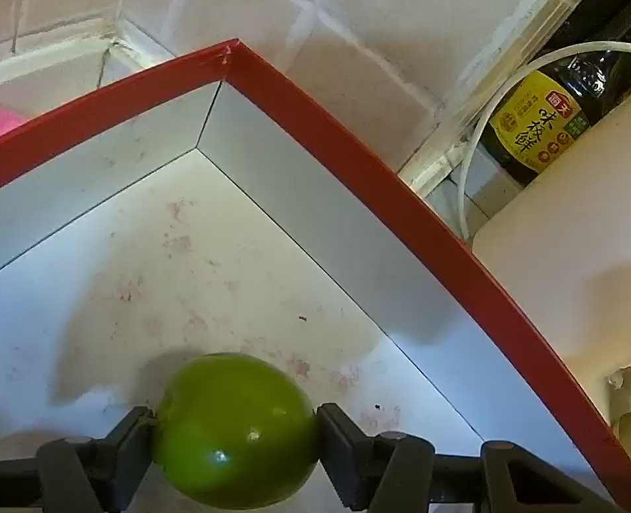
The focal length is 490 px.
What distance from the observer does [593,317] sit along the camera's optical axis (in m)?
0.292

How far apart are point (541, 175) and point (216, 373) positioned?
297mm

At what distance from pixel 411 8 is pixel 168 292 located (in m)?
0.155

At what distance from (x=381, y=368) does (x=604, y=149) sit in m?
0.210

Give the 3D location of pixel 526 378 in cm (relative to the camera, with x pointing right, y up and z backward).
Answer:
(9.0, -4.9, -18.9)

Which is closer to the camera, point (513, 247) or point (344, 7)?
point (344, 7)

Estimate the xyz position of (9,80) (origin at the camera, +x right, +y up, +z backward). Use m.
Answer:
(-0.158, 0.099, -0.214)

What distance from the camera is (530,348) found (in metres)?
0.182

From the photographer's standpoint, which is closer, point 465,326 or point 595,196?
point 465,326

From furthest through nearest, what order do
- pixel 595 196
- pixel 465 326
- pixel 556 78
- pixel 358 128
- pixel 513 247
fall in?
pixel 556 78, pixel 513 247, pixel 595 196, pixel 358 128, pixel 465 326

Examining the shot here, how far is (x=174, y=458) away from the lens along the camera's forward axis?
0.391 ft

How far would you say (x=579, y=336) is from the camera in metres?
0.302

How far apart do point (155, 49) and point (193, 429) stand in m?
0.232

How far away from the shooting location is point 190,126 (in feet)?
0.686

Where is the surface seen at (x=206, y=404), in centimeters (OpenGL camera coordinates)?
(-2.8, -3.9, -12.2)

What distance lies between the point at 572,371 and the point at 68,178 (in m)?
0.340

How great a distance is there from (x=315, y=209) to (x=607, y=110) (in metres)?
0.323

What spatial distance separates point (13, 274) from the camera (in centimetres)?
16.0

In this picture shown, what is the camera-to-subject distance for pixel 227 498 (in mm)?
119

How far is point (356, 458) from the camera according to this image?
0.106m

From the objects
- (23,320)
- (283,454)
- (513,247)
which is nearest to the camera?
(283,454)

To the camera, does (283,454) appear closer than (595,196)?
Yes

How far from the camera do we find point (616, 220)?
0.267 m
